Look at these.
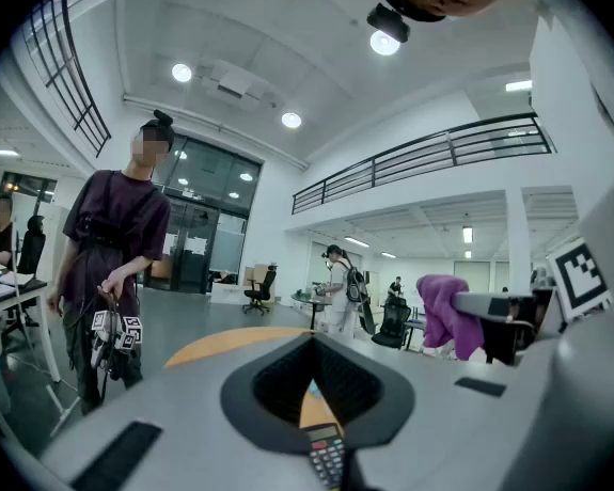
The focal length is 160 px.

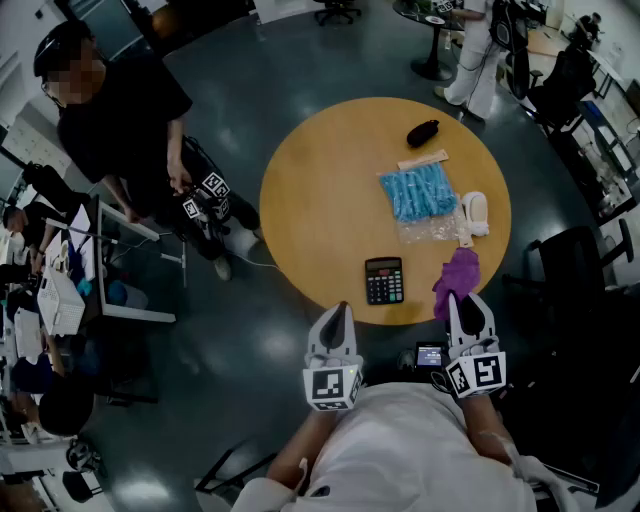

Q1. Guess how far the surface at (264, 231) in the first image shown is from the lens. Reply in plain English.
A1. Along the camera's viewing axis, the surface at (264, 231) in the first image shown is 472 cm out.

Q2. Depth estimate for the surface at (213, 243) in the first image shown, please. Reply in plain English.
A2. The camera sees the surface at (213, 243) in the first image shown at a depth of 411 cm.

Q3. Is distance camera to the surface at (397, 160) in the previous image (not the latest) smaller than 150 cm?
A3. no

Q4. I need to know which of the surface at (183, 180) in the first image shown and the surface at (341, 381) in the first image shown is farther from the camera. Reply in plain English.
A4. Between the surface at (183, 180) in the first image shown and the surface at (341, 381) in the first image shown, the object deeper in the scene is the surface at (183, 180) in the first image shown.

